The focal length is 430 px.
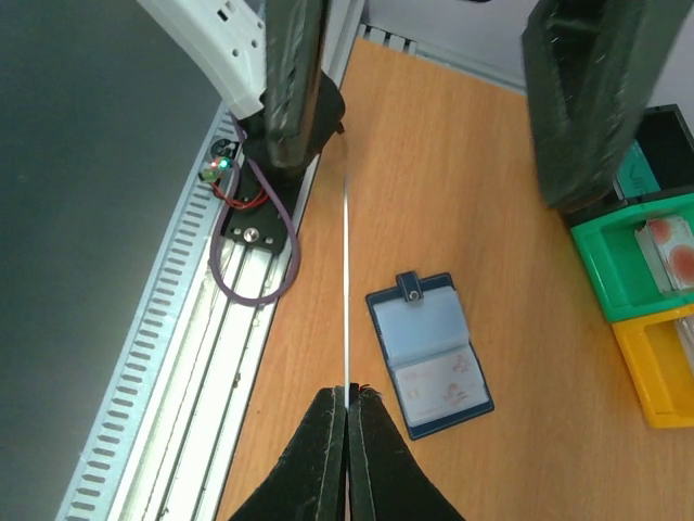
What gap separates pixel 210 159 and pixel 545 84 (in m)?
0.429

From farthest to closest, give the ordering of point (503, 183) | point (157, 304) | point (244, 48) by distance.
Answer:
1. point (503, 183)
2. point (157, 304)
3. point (244, 48)

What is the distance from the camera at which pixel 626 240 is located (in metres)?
0.556

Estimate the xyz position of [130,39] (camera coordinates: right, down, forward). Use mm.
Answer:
(-256, -261, 507)

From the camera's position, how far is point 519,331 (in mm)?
496

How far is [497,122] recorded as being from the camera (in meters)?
0.579

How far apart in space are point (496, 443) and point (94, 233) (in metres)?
0.474

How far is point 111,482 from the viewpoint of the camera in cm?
37.4

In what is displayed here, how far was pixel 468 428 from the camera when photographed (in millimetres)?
452

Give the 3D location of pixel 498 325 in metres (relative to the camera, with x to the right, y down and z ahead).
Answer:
(0.179, 0.078, 0.493)

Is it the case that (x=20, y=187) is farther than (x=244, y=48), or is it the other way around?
(x=20, y=187)

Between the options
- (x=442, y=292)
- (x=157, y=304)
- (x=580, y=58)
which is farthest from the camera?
(x=442, y=292)

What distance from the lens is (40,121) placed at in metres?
0.458

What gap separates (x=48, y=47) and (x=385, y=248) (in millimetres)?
450

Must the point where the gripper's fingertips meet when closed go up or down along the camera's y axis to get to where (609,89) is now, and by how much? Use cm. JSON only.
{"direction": "up", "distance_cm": 6.4}

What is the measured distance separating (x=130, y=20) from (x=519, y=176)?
52.6 cm

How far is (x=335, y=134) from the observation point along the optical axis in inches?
20.70

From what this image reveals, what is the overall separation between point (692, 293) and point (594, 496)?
24.5 centimetres

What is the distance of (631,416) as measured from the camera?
1.611 feet

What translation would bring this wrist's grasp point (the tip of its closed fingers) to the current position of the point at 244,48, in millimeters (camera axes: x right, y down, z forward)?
(-78, -196, 235)

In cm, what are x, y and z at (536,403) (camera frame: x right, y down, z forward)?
(21.5, 16.3, 47.4)

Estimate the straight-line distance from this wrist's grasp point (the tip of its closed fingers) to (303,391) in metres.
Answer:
0.354

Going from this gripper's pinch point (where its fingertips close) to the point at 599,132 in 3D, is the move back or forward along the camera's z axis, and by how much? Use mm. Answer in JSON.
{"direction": "back", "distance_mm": 19}

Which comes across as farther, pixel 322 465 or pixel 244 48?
pixel 244 48

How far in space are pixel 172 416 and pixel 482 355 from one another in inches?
12.94

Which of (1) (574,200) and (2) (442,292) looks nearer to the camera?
(1) (574,200)

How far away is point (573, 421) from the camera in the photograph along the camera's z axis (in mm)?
476
